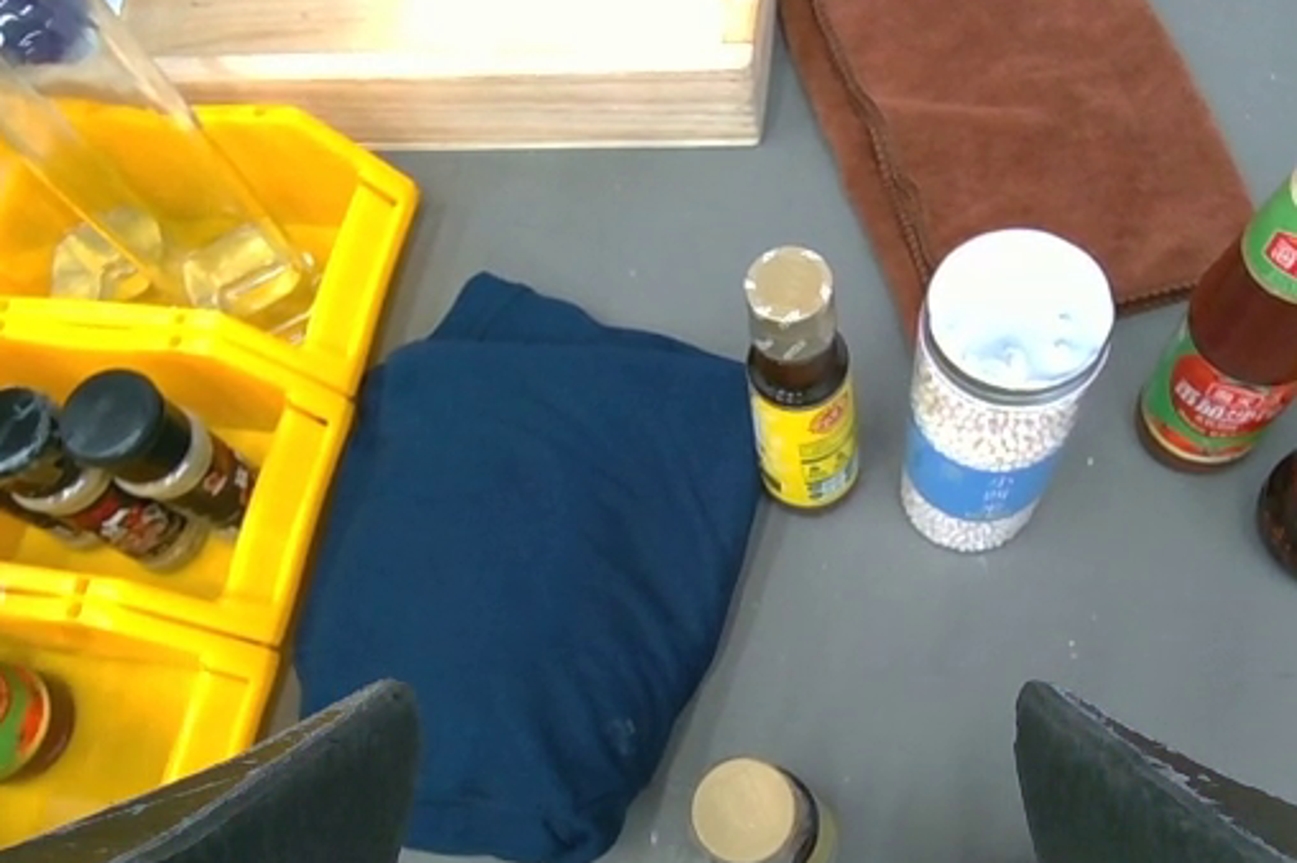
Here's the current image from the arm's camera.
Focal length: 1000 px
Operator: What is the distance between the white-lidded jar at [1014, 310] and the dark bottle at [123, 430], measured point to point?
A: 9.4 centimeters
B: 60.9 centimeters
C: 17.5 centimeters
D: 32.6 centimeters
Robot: D
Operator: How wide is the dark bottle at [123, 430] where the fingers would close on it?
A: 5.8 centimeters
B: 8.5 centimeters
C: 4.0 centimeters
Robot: C
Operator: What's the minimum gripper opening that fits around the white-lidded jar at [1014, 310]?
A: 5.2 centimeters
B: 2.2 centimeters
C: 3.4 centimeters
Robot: A
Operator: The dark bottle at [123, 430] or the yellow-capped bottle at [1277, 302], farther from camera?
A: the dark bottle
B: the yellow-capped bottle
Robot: A
